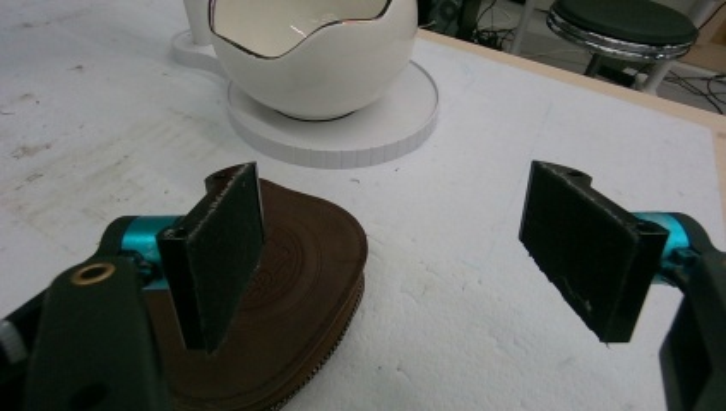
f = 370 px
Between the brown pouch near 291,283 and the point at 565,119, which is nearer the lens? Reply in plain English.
That's the brown pouch near 291,283.
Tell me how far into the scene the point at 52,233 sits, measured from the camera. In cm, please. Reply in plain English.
Roughly 19.8 cm.
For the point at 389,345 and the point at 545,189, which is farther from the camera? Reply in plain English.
The farther one is the point at 389,345.
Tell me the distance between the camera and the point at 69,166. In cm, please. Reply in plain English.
Roughly 23.5 cm from the viewpoint.
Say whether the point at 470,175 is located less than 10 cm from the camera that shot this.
No
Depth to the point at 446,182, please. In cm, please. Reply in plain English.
Its depth is about 24.3 cm.
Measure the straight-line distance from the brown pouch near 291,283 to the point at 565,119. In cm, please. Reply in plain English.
That's roughly 26.9 cm.
